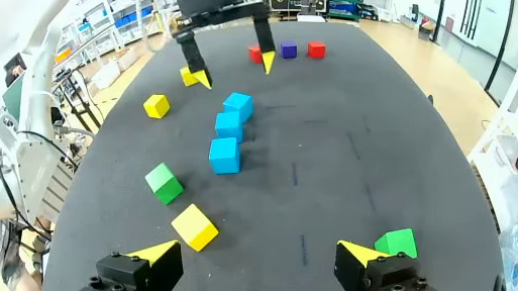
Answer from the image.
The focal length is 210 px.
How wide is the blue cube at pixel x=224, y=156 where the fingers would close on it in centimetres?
3.4 centimeters wide.
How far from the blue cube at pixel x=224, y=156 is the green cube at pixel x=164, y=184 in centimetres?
Just about 7.4 centimeters.
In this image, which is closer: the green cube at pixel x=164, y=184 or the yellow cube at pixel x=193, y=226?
The yellow cube is the nearer one.
